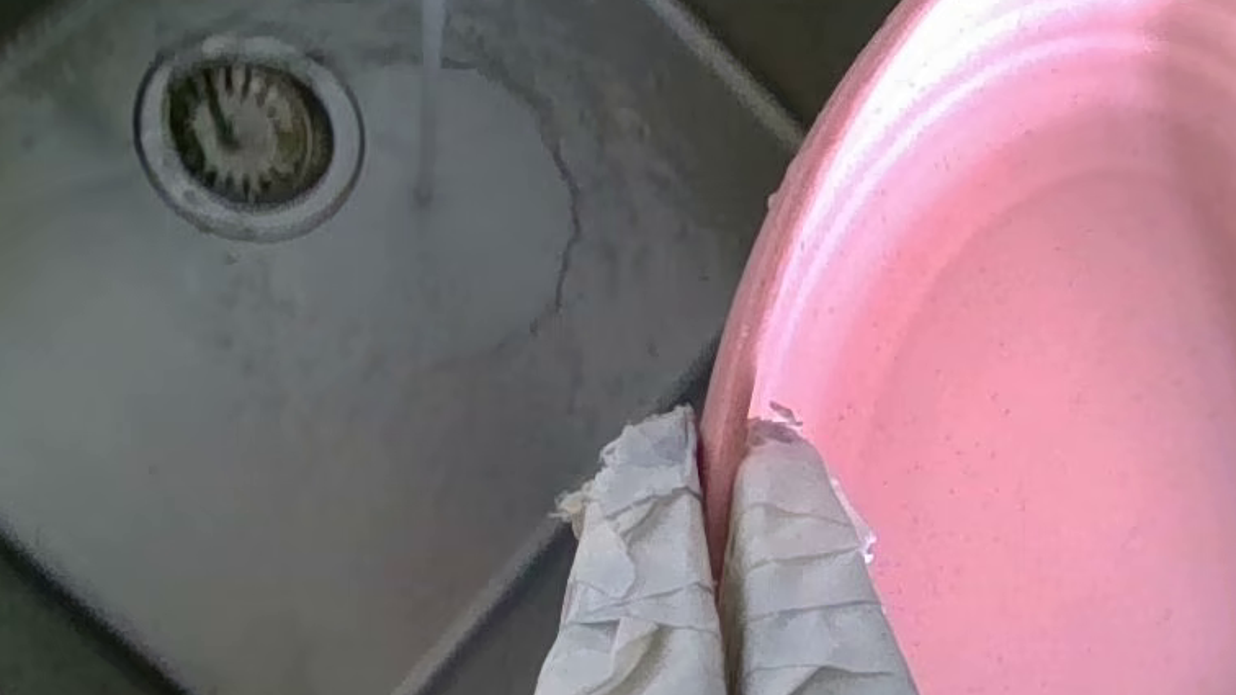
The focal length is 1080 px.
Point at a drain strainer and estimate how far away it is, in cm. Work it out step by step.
Pixel: (247, 116)
Endpoints: (138, 137), (360, 137)
Span in the image = 360 - 138 = 222 px
Physical span ~ 11.5 cm
Depth = focal length * physical span / span in the image = 1080 * 11.5 / 222 = 55.9 cm
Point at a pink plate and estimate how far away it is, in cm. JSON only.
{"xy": [1156, 468], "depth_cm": 18.7}
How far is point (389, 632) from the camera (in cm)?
56.0
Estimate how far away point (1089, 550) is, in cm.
18.3
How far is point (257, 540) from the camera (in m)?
0.551
